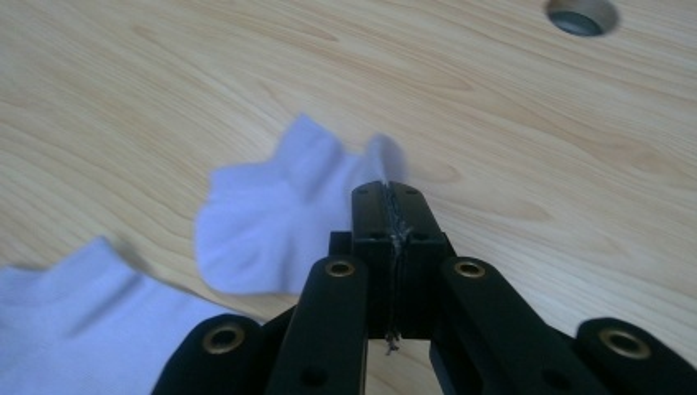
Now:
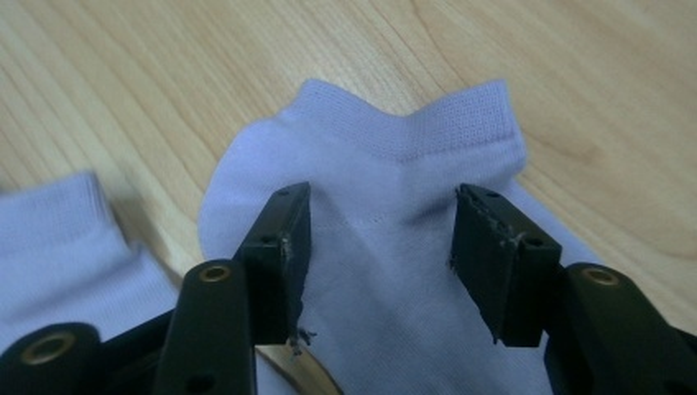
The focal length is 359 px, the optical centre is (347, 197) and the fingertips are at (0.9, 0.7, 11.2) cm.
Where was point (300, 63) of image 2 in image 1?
[211, 144]
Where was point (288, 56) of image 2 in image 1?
[203, 143]
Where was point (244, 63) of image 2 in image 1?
[178, 154]
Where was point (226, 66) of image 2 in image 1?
[167, 159]
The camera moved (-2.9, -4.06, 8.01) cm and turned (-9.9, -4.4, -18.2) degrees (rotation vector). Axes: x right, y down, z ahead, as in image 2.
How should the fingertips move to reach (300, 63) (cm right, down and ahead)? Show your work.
Match in image 1: (211, 144)
Lens distortion: small
With the camera's turn undone = (211, 144) rotated by (9.9, 4.4, 18.2) degrees = (269, 44)
Shift in x = 269 - 300 = -31 px
Pixels from centre = 269 - 347 = -78 px
Depth = (focal length * move right - pixels from centre * move ahead) / shift = (359 * (-2.9) - (-78) * 8.01) / (-31) = (-1041.1 - (-624.78)) / (-31) = -416.32 / (-31) = 13.4 cm
Right of the camera = (x - centre x) * depth / focal length = (300 - 347) * 13.4 / 359 = -1.8 cm
Down from the camera = (y - centre y) * depth / focal length = (63 - 197) * 13.4 / 359 = -5.0 cm
From the fingertips = (right, down, depth) - fingertips = (-1.8, -5.0, 13.4) - (0.9, 0.7, 11.2) = (-2.7, -5.7, 2.2) cm
Would closing now pinch that exact spot? no
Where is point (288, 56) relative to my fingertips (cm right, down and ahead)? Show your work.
Match in image 1: (203, 143)
Lens distortion: small
With the camera's turn undone = (203, 143) rotated by (9.9, 4.4, 18.2) degrees = (262, 41)
Shift in x = 262 - 288 = -26 px
Pixels from centre = 262 - 347 = -85 px
Depth = (focal length * move right - pixels from centre * move ahead) / shift = (359 * (-2.9) - (-85) * 8.01) / (-26) = (-1041.1 - (-680.85)) / (-26) = -360.25 / (-26) = 13.9 cm
Right of the camera = (x - centre x) * depth / focal length = (288 - 347) * 13.9 / 359 = -2.3 cm
Down from the camera = (y - centre y) * depth / focal length = (56 - 197) * 13.9 / 359 = -5.5 cm
From the fingertips = (right, down, depth) - fingertips = (-2.3, -5.5, 13.9) - (0.9, 0.7, 11.2) = (-3.2, -6.2, 2.7) cm
Would closing now pinch that exact spot? no
